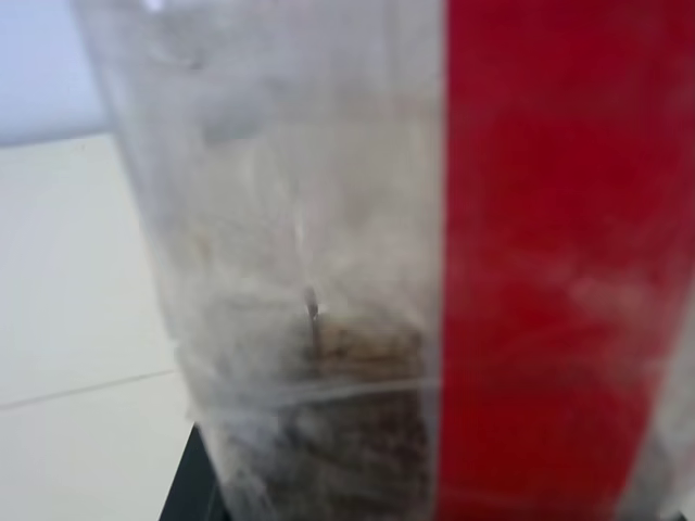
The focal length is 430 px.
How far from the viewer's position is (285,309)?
0.525 ft

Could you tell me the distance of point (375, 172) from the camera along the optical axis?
16.9 centimetres

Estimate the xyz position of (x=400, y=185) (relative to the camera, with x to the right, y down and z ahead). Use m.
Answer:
(0.020, -0.030, 0.167)

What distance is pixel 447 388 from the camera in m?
0.078

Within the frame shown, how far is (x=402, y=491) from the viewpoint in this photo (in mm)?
66

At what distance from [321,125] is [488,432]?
0.455 feet

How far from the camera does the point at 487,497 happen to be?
0.214 ft

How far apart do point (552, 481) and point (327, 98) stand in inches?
6.18

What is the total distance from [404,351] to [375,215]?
6.7 cm

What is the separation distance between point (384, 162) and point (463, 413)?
115 millimetres

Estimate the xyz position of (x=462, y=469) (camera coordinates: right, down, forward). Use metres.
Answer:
(0.018, 0.033, 0.068)

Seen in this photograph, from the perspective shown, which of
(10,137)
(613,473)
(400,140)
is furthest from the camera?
(10,137)

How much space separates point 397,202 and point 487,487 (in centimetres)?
11.5

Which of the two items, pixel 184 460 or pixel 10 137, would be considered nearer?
pixel 184 460

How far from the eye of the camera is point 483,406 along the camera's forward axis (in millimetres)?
80

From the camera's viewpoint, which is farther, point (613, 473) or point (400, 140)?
point (400, 140)

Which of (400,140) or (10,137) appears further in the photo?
(10,137)

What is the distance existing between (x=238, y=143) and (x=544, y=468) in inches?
6.69

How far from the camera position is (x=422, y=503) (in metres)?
0.066

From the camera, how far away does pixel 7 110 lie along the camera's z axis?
1.432ft

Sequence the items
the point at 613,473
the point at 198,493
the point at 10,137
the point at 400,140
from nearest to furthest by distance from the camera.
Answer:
1. the point at 198,493
2. the point at 613,473
3. the point at 400,140
4. the point at 10,137

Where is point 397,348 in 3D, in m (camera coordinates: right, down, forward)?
(0.013, 0.023, 0.112)

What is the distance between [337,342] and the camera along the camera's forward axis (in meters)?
0.118
